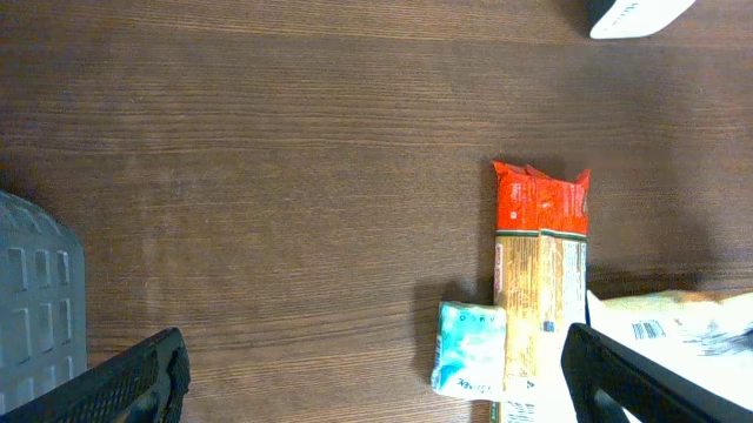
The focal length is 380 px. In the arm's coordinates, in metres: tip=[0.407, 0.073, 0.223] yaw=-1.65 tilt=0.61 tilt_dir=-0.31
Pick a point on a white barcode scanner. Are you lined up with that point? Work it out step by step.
White barcode scanner: pixel (624, 18)
Where the gripper would land if lowered straight down: (331, 287)
Gap right in the picture ≈ 0.275 m
Gap up in the picture ≈ 0.262 m
Picture right, in the arm's axes = (cos(yaw), sin(yaw)) = (cos(-1.65), sin(-1.65)) = (-0.079, -0.997)
Picture up, in the arm's axes = (-sin(yaw), cos(yaw)) = (0.997, -0.079)
Move = gap right * picture right + gap up * picture up = 0.275 * (-0.079, -0.997) + 0.262 * (0.997, -0.079) = (0.239, -0.295) m
Goal = tip + move = (0.407, 0.073) + (0.239, -0.295) = (0.646, -0.222) m
Length of the move = sqrt(0.239^2 + (-0.295)^2) = 0.380 m
Lined up (within 0.02 m)? 0.380 >= 0.02, so no
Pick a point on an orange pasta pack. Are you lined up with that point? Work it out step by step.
Orange pasta pack: pixel (542, 205)
Where the gripper would land if lowered straight down: (331, 287)
Gap right in the picture ≈ 0.180 m
Gap up in the picture ≈ 0.073 m
Picture right, in the arm's axes = (cos(yaw), sin(yaw)) = (cos(-1.65), sin(-1.65)) = (-0.079, -0.997)
Picture up, in the arm's axes = (-sin(yaw), cos(yaw)) = (0.997, -0.079)
Move = gap right * picture right + gap up * picture up = 0.180 * (-0.079, -0.997) + 0.073 * (0.997, -0.079) = (0.059, -0.185) m
Goal = tip + move = (0.407, 0.073) + (0.059, -0.185) = (0.466, -0.112) m
Length of the move = sqrt(0.059^2 + (-0.185)^2) = 0.194 m
Lined up (within 0.02 m)? 0.194 >= 0.02, so no
